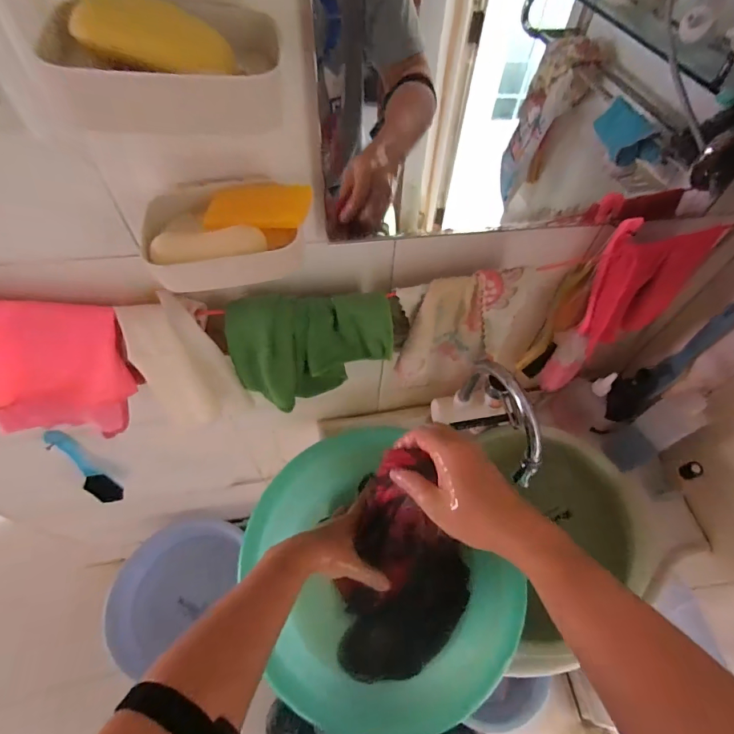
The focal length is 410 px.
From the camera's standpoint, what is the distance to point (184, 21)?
0.234 meters

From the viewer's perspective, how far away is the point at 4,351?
0.393 m

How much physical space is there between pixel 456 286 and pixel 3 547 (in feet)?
5.003

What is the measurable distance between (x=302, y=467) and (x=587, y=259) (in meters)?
0.470

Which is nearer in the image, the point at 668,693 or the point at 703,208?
the point at 668,693

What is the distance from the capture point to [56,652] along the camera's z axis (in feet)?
3.810

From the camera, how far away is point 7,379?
40.3cm

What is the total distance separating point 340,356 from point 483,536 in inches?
9.77

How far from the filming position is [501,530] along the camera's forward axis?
1.077 feet

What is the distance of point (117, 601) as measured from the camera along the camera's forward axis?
926 millimetres

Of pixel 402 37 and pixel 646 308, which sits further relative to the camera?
pixel 402 37

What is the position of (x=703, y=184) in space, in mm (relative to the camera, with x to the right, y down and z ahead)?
(405, -220, 471)

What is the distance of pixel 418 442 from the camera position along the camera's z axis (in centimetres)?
37.5

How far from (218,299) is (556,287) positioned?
43.4 cm

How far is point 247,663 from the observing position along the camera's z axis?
13.60 inches

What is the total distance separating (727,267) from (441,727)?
668 millimetres

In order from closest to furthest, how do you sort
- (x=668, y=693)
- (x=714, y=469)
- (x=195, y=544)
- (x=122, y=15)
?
(x=122, y=15) → (x=668, y=693) → (x=714, y=469) → (x=195, y=544)

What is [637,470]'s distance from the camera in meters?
0.722

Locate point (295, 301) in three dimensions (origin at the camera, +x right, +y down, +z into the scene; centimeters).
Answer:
(-7.2, -6.7, 42.6)

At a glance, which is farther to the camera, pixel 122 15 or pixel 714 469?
pixel 714 469

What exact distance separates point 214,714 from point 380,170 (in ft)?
2.046

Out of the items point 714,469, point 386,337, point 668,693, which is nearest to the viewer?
point 668,693

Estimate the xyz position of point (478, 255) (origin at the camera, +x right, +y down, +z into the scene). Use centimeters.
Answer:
(13.3, -13.1, 47.5)
